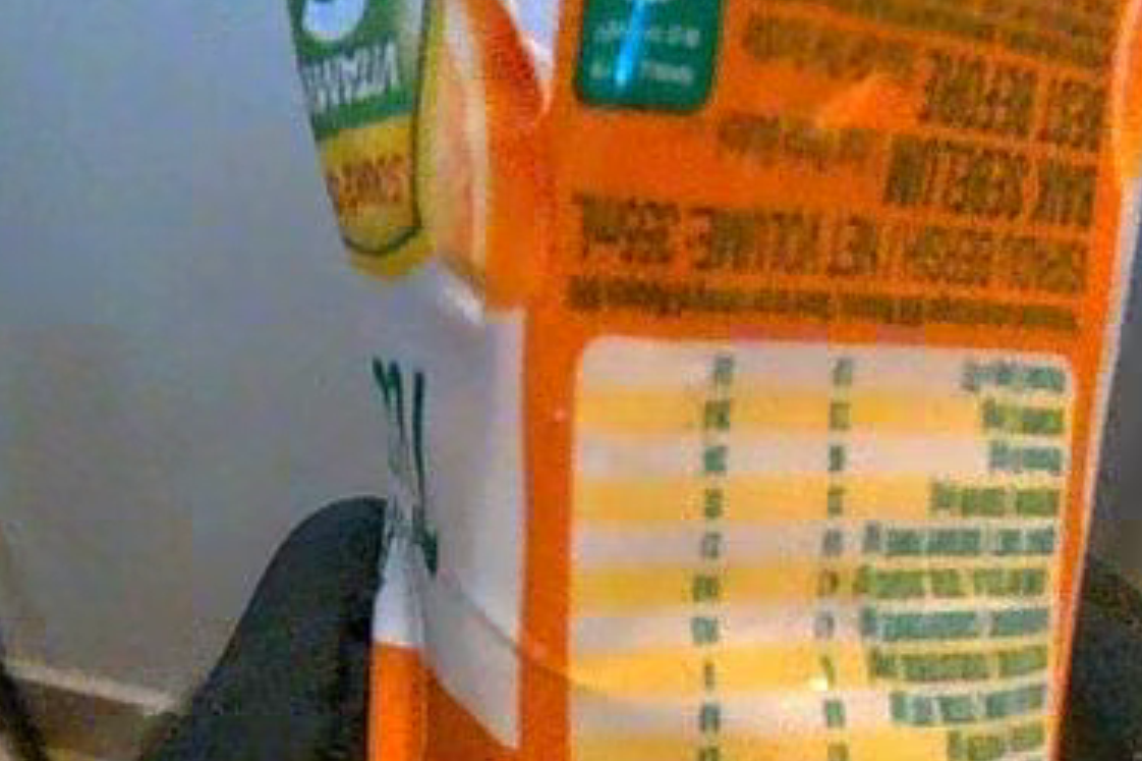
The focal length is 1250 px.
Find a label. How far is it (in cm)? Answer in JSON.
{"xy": [816, 533], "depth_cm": 5.8}
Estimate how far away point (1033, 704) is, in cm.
6.2
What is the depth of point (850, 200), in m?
0.056
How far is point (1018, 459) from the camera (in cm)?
6.0
